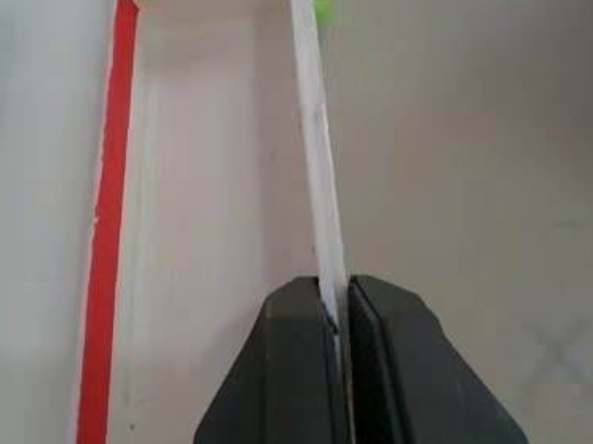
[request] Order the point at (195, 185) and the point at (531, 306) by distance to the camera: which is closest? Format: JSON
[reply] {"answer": "point at (195, 185)"}
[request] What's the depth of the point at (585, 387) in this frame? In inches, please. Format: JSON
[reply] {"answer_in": 6.3}
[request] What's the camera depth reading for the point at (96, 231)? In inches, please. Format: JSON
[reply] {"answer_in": 4.9}
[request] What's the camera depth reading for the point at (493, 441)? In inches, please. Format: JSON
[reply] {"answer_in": 2.5}
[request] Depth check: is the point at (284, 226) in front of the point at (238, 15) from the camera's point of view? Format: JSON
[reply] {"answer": true}
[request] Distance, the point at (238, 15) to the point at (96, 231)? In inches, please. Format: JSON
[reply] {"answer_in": 2.7}
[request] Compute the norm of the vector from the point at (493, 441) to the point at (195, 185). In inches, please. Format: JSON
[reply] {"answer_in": 3.4}
